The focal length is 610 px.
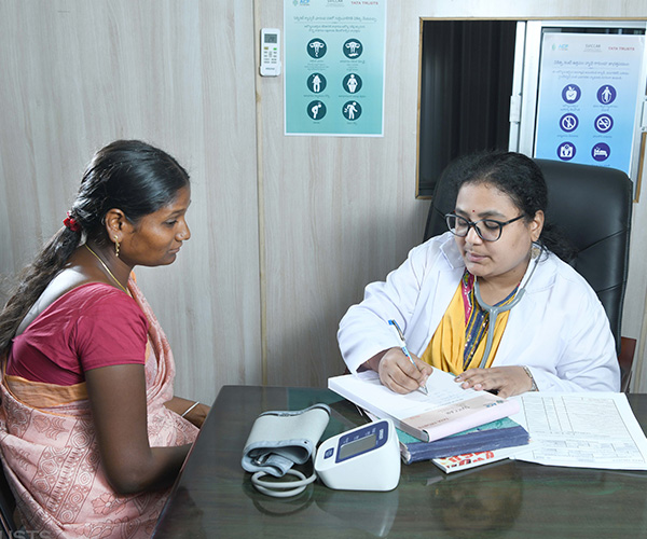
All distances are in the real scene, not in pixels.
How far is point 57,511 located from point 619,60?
2.38 metres

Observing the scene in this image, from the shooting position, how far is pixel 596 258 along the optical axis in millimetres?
1809

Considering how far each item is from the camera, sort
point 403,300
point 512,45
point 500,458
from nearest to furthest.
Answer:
point 500,458 → point 403,300 → point 512,45

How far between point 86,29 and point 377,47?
3.71 feet

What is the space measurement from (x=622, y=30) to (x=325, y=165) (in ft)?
4.06

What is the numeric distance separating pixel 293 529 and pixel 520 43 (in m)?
2.08

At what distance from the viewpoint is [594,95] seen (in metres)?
2.37

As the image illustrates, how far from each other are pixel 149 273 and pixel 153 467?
151cm

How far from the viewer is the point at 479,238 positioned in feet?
5.16

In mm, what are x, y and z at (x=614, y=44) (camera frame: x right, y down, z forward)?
(1107, -857, 2330)

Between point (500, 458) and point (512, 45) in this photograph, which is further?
point (512, 45)

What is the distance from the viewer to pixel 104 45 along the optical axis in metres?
2.38

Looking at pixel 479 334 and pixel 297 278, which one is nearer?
pixel 479 334

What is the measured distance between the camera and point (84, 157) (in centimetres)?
249

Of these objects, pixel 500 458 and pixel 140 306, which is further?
pixel 140 306

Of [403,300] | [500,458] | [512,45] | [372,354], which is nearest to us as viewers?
[500,458]

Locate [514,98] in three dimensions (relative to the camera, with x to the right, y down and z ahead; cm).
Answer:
(75, -67, 240)

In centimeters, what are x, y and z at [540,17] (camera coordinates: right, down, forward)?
(82, -95, 230)

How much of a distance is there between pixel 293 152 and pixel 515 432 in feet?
5.36

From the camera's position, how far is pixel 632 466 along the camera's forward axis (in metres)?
1.03

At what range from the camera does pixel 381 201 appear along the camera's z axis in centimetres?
249

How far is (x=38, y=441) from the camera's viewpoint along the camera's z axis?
1201 mm

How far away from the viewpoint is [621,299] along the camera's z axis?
180 centimetres
